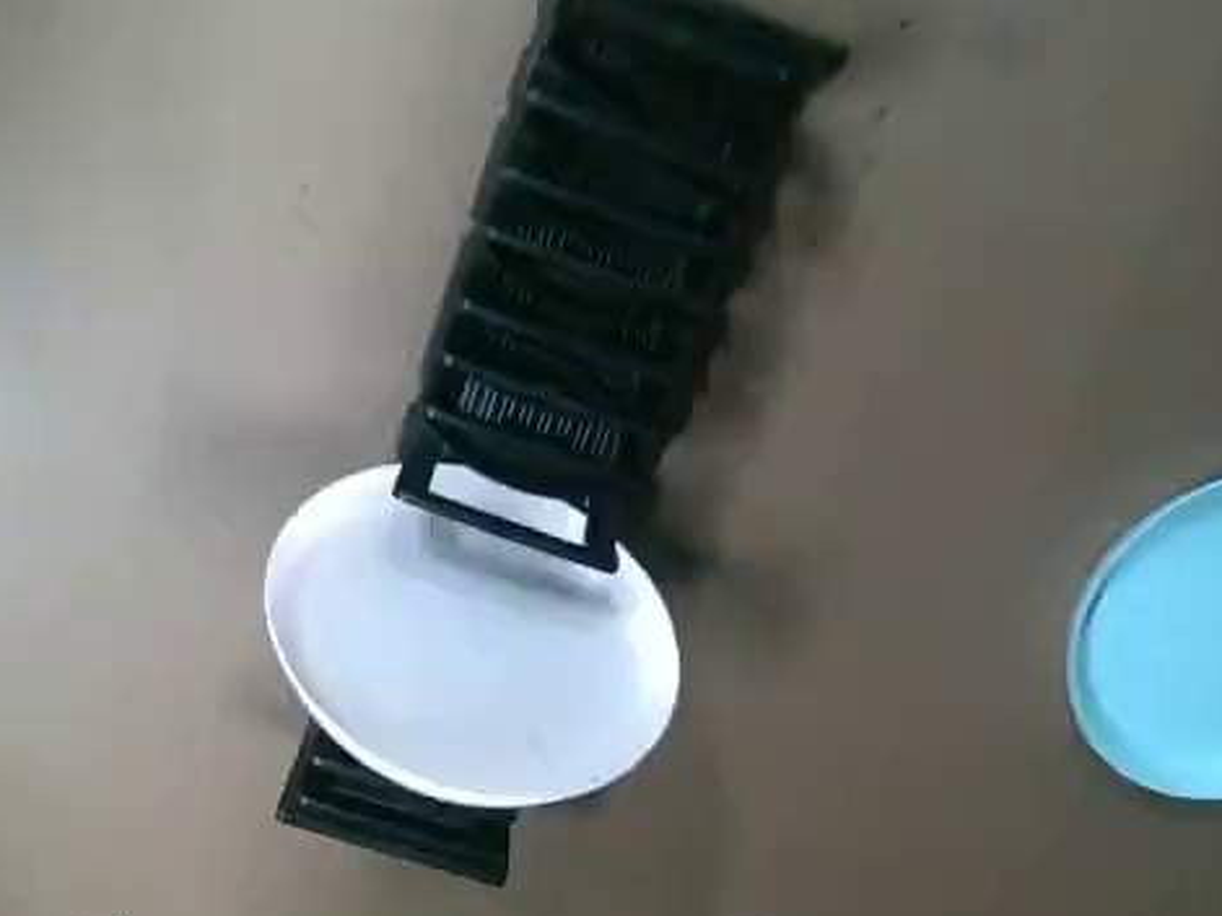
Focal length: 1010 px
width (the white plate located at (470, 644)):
18.1 cm
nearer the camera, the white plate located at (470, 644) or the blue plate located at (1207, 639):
The white plate
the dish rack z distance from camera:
43.6 cm
